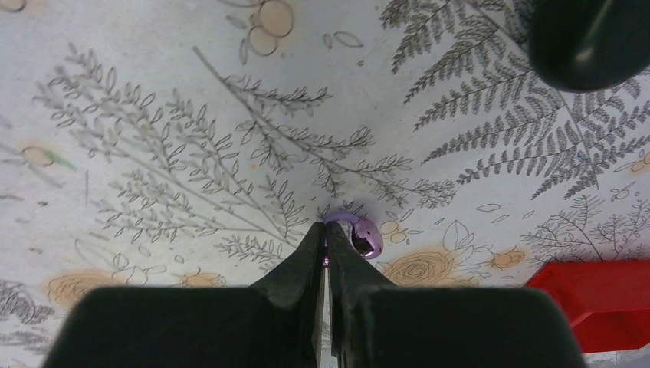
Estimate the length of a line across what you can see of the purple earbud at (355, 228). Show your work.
True size ≈ 2.9 cm
Edges: (338, 212), (381, 252)
Size in pixels = sqrt((381 - 338)^2 + (252 - 212)^2) = 59 px
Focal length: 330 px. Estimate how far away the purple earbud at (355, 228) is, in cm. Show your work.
Distance = focal length * true size / size in pixels = 330 * 2.9 / 59 = 16.2 cm
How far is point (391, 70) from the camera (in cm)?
10.8
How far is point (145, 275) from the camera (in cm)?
16.2
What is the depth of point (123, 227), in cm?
13.9
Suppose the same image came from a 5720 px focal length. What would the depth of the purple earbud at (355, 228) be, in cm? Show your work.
Distance = focal length * true size / size in pixels = 5720 * 2.9 / 59 = 281.2 cm
